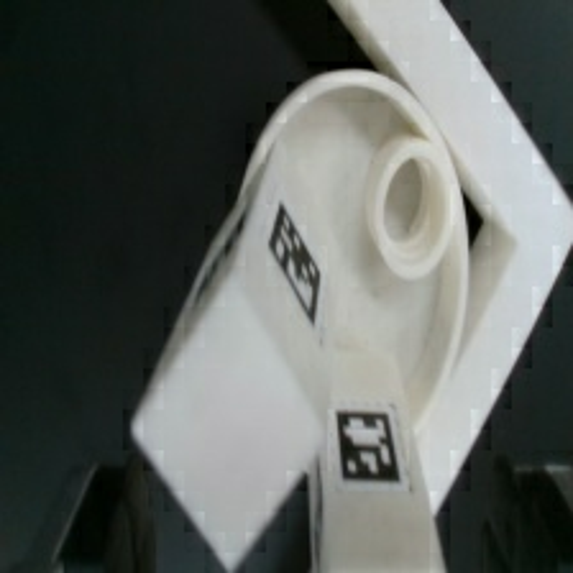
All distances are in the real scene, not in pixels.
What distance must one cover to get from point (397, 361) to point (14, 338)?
0.18 m

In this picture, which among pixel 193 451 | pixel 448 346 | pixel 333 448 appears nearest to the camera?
pixel 193 451

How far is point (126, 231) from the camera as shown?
0.621 feet

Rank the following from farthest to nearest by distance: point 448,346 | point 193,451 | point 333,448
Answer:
point 448,346 → point 333,448 → point 193,451

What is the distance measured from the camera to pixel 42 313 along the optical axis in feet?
0.64

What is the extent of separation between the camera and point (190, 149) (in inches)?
7.27

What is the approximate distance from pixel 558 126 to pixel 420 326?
82mm

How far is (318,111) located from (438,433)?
0.09 metres

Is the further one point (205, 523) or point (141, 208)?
point (141, 208)

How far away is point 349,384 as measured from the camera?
0.543 ft

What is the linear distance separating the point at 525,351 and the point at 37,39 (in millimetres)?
241

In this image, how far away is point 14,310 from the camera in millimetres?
193

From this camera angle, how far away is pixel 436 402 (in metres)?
0.17

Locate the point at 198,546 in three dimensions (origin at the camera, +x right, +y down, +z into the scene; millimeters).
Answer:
(-49, 79, 215)

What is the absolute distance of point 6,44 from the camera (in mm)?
176

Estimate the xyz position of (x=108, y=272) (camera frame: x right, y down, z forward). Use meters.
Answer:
(-0.086, -0.003, 0.192)

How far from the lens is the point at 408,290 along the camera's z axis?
0.608 ft

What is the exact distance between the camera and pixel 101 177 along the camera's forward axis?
0.608 ft

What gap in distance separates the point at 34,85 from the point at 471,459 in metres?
0.23

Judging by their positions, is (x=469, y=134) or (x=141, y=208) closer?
(x=469, y=134)

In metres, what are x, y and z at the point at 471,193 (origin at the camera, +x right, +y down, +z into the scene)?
(0.077, -0.021, 0.171)

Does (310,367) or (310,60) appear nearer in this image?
(310,367)

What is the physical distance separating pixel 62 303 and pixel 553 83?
0.23 meters
